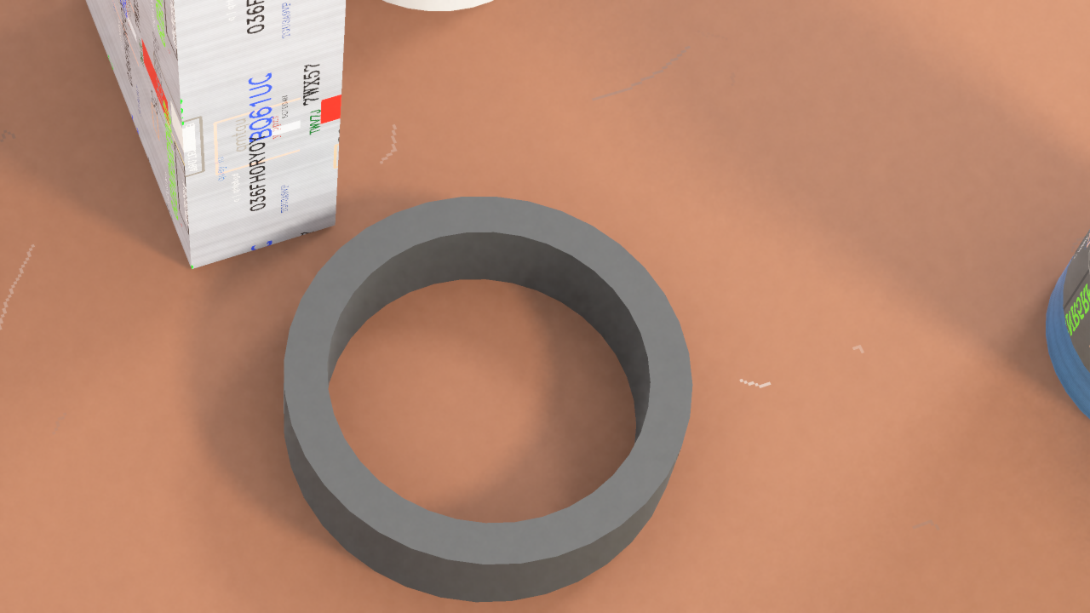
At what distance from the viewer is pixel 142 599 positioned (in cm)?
52.6

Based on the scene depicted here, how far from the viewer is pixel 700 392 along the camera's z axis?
0.567 m

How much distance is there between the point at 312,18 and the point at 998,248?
20.3 centimetres

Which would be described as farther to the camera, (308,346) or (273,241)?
(273,241)

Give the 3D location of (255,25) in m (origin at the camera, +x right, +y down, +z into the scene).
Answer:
(-0.062, -0.060, 0.486)

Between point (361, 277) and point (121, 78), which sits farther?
point (121, 78)

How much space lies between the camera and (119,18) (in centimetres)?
55.0

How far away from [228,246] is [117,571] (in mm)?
87

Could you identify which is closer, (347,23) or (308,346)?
(308,346)

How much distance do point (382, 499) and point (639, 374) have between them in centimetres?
7.4

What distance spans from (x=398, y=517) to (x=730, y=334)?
4.21 inches

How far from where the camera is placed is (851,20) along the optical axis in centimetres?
62.5

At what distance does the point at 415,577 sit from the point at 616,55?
0.162 m

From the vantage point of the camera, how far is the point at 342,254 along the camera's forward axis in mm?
547

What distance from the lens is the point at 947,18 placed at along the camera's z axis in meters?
0.628

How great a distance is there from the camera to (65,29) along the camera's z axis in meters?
0.597

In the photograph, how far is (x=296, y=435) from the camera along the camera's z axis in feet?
1.717

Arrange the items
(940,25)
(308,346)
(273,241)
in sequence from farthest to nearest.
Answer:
(940,25), (273,241), (308,346)

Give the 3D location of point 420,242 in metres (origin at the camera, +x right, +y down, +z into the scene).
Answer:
(-0.030, -0.015, 0.550)

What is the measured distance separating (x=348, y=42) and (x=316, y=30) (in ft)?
0.353

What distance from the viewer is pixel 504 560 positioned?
51.4cm

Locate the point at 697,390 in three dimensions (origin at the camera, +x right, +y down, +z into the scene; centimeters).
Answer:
(3.8, 2.1, 56.7)

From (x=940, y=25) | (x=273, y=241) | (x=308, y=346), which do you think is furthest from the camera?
(x=940, y=25)
